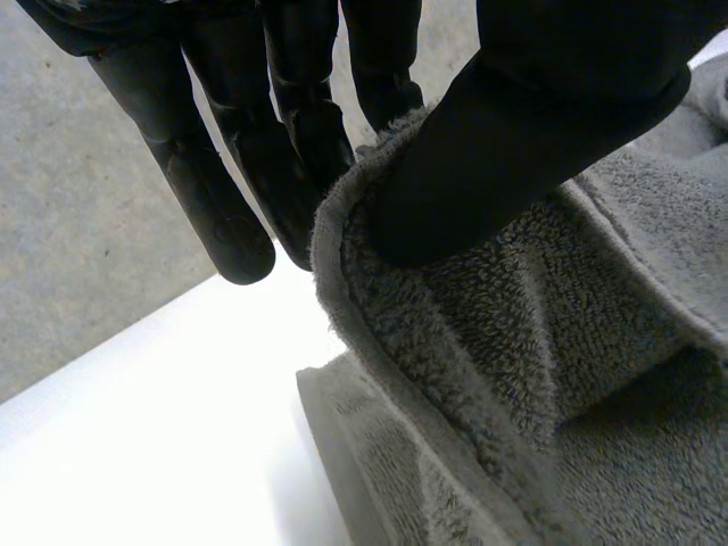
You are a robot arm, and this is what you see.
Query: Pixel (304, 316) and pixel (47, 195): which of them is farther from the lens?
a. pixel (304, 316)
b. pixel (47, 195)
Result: b. pixel (47, 195)
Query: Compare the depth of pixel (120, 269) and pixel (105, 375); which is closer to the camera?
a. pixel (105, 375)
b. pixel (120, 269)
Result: a. pixel (105, 375)
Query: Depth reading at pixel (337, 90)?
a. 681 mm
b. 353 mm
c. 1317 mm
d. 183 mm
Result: a. 681 mm
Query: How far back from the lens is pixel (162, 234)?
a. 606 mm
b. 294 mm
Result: a. 606 mm
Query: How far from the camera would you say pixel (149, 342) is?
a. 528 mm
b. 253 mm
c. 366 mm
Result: a. 528 mm
